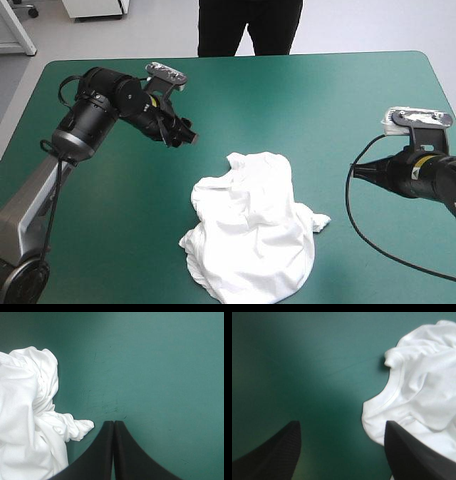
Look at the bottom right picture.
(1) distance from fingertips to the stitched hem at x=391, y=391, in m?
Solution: 0.206
